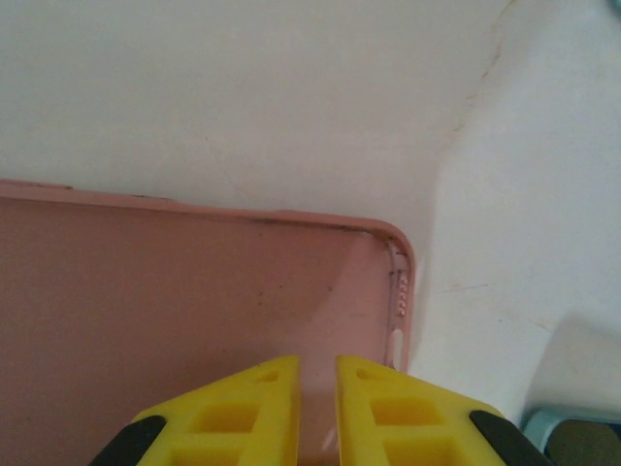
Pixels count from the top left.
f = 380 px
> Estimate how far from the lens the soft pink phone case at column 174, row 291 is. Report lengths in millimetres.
90
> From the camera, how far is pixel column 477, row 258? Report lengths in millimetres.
127
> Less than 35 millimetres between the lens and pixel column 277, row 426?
no
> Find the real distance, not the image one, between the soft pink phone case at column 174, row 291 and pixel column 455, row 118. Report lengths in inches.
3.9
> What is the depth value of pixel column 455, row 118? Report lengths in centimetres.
12.1
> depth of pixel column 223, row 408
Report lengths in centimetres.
7.2
